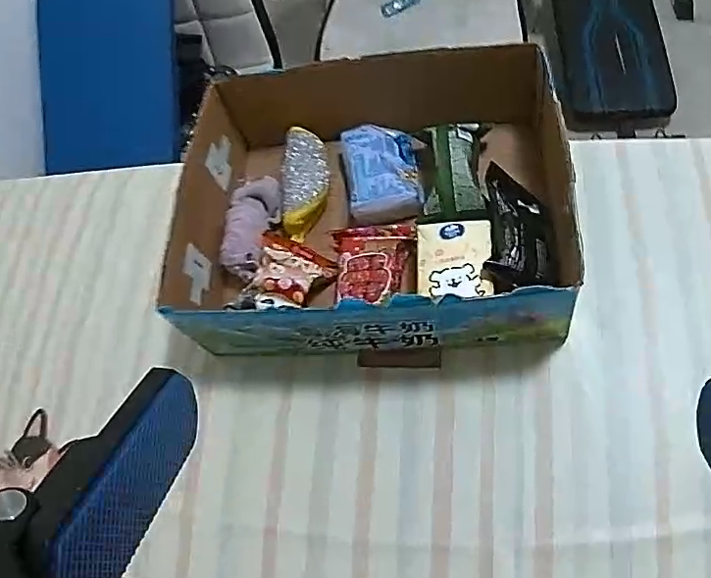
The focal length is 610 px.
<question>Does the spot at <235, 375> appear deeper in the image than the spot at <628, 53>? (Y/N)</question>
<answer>N</answer>
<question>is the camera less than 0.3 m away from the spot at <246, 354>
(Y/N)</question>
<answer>N</answer>
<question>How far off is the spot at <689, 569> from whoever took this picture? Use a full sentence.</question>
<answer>The spot at <689, 569> has a depth from the camera of 0.388 m.</answer>
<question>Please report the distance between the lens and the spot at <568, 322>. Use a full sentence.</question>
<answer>The photo places the spot at <568, 322> at a depth of 0.457 m.</answer>
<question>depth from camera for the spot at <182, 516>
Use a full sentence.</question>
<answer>The distance between the lens and the spot at <182, 516> is 0.499 m.</answer>
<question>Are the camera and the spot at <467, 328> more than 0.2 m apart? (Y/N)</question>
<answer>Y</answer>
